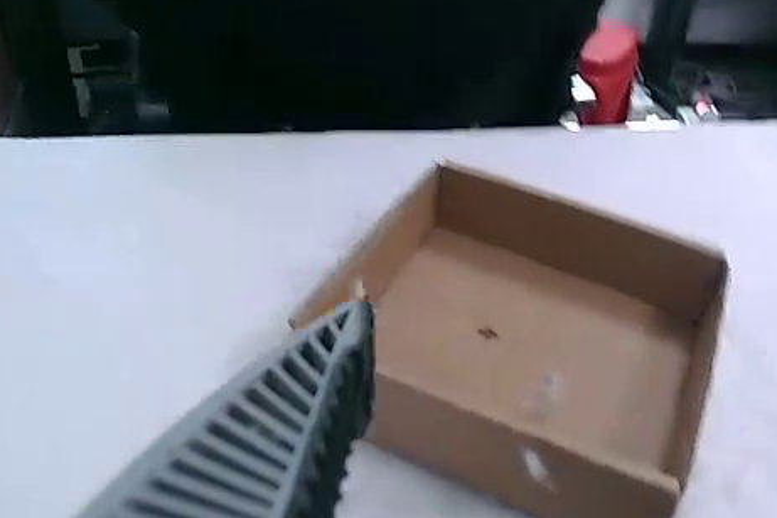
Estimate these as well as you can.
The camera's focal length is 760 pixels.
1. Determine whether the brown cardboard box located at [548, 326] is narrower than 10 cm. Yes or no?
No.
